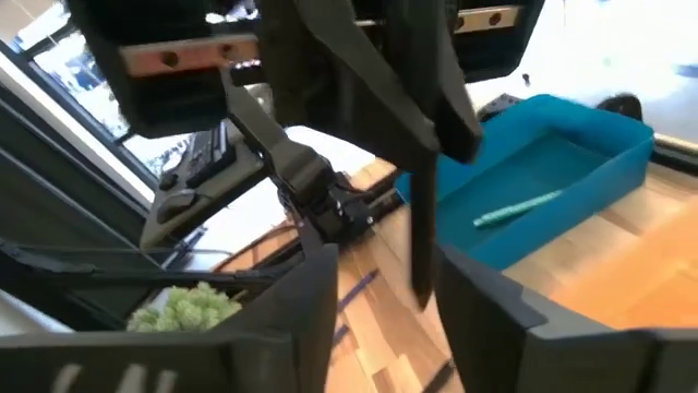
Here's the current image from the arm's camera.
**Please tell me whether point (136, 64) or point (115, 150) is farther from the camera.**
Point (115, 150)

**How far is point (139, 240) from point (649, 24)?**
3.57 m

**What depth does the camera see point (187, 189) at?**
0.92 m

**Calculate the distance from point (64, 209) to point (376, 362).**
2.87 m

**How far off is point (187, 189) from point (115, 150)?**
2.60 m

